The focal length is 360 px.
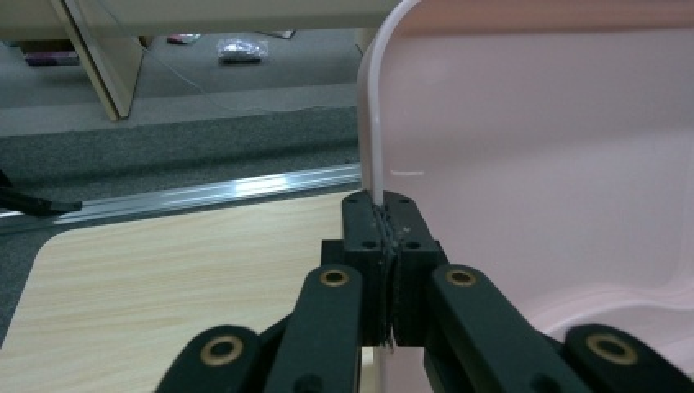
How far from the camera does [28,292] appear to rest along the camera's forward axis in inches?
11.34

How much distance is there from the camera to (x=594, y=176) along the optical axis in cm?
19.5

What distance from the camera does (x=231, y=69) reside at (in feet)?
5.555

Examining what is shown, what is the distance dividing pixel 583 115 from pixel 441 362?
17.6 centimetres

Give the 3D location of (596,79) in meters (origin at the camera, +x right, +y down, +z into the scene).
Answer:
(0.131, -0.062, 0.184)

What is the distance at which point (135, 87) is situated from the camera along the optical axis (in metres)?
1.522

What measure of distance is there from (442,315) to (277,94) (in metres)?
1.634

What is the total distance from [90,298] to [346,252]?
12.01 inches

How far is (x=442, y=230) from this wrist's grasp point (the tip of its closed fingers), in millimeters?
76

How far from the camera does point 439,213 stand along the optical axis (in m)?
0.177

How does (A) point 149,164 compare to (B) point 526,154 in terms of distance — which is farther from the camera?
(A) point 149,164

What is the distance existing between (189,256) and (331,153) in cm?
107.4

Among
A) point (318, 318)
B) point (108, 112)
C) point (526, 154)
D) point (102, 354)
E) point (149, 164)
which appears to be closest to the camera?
point (318, 318)

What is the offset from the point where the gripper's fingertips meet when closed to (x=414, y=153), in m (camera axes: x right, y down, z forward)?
(0.023, -0.028, 0.056)

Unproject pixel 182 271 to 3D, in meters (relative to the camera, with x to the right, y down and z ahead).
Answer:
(-0.145, 0.065, 0.313)

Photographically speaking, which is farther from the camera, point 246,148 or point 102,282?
point 246,148

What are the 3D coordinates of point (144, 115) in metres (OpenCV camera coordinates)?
(-0.803, -0.324, 1.402)

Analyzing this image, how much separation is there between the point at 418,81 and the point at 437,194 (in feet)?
0.180

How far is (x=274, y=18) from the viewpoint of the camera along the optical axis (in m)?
1.299

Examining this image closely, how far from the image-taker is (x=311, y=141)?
1.401m

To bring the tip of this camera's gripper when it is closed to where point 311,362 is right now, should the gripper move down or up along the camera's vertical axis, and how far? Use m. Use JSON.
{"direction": "down", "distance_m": 0.017}

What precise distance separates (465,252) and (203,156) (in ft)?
4.125

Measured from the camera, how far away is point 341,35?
6.751 feet

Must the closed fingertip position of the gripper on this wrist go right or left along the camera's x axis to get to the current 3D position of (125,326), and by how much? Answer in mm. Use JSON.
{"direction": "left", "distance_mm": 184}

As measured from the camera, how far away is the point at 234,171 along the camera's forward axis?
4.110 ft

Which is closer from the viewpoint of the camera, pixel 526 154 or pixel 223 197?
pixel 526 154

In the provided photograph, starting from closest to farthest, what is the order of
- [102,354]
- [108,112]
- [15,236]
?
1. [102,354]
2. [15,236]
3. [108,112]
